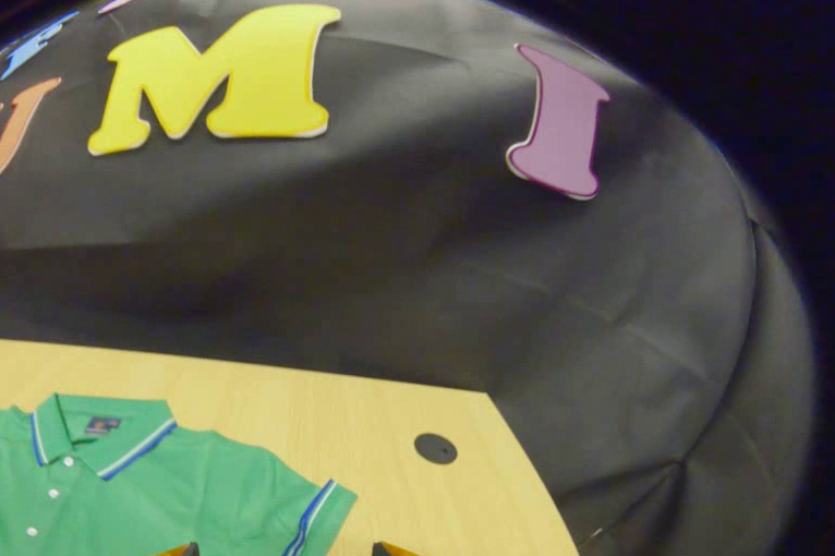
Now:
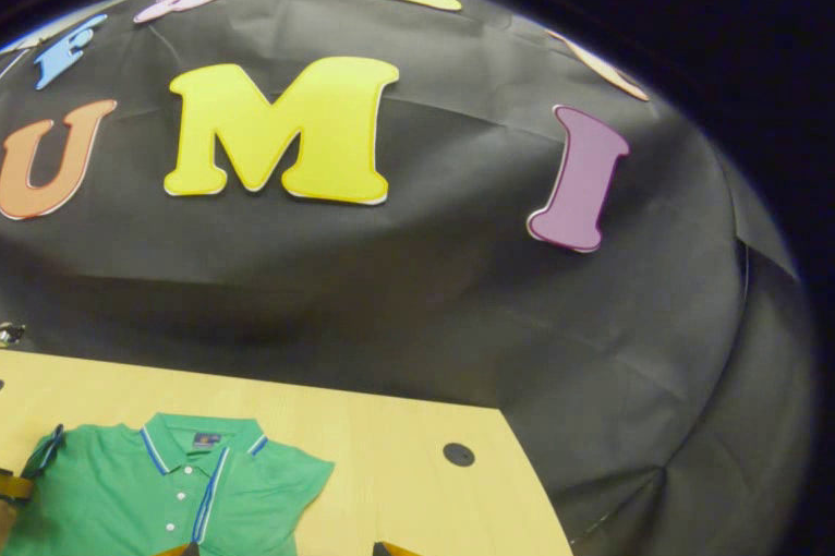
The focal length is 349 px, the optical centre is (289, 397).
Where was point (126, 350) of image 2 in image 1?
[51, 330]
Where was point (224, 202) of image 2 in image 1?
[146, 155]
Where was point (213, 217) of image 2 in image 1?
[134, 172]
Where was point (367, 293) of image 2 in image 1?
[311, 244]
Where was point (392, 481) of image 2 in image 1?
[341, 483]
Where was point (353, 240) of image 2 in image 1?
[290, 180]
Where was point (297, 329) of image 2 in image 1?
[228, 294]
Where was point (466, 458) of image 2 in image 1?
[445, 453]
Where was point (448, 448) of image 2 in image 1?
[422, 440]
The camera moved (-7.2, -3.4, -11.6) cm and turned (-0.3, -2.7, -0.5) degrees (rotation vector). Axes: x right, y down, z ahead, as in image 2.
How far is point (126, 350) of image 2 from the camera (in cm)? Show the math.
In image 1: (51, 330)
Lens distortion: too large to triangulate
Depth ≈ 63.5 cm
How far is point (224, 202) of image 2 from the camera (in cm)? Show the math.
In image 1: (146, 155)
Lens distortion: too large to triangulate
Depth ≈ 43.6 cm
